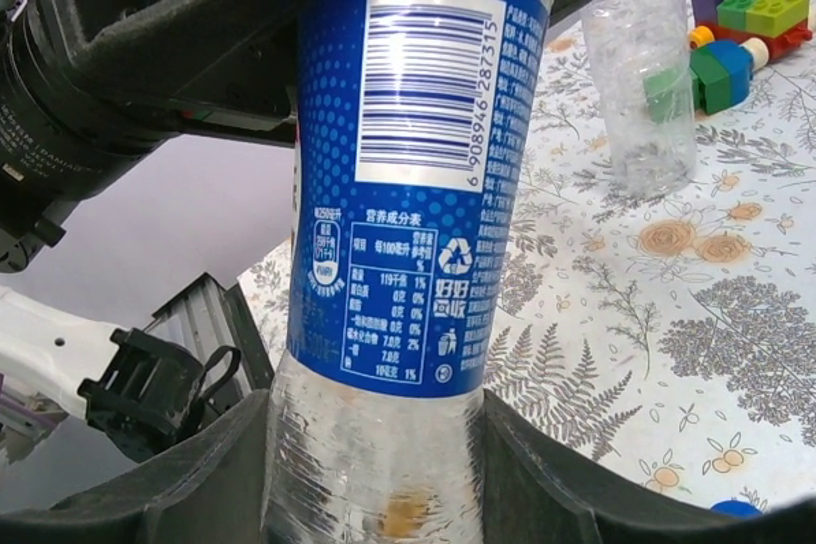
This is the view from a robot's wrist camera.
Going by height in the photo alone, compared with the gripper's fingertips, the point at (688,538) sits lower.
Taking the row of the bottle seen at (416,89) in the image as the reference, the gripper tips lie below it.
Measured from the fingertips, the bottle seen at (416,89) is 0.083 m away.
